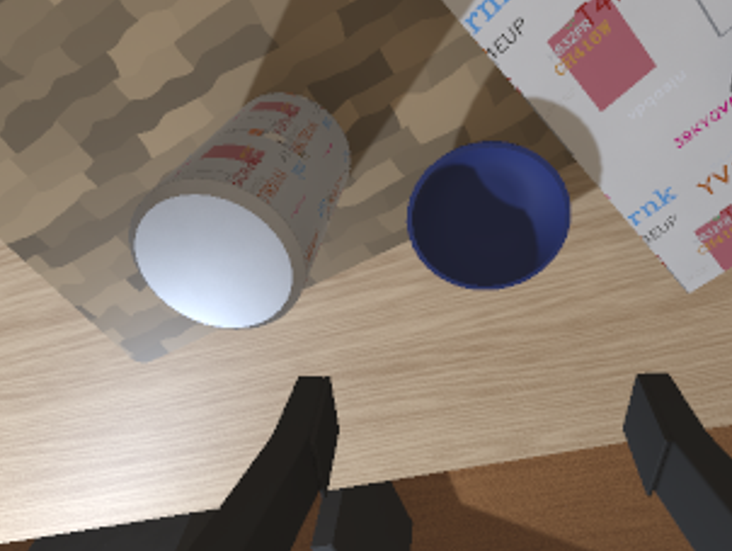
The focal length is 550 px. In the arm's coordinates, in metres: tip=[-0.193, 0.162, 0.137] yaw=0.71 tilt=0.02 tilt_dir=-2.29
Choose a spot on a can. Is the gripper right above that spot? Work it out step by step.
Can: pixel (243, 214)
Going straight down, the gripper lands at: (467, 154)
Gap right in the picture ≈ -0.081 m
Gap up in the picture ≈ 0.019 m (as if seen from straight overhead; perspective puts the point's pixel below the landing spot)
Picture right, in the arm's axes = (cos(yaw), sin(yaw)) = (cos(0.71), sin(0.71)) = (0.758, 0.652)
Picture up, in the arm's axes = (-sin(yaw), cos(yaw)) = (-0.652, 0.758)
Move = gap right × picture right + gap up × picture up = -0.081 × (0.758, 0.652) + 0.019 × (-0.652, 0.758) = (-0.074, -0.038) m
New position = tip + move = (-0.193, 0.162) + (-0.074, -0.038) = (-0.267, 0.124) m
Length of the move = √((-0.074)² + (-0.038)²) = 0.083 m
Lined up (within 0.02 m)? 0.083 ≥ 0.02, so no
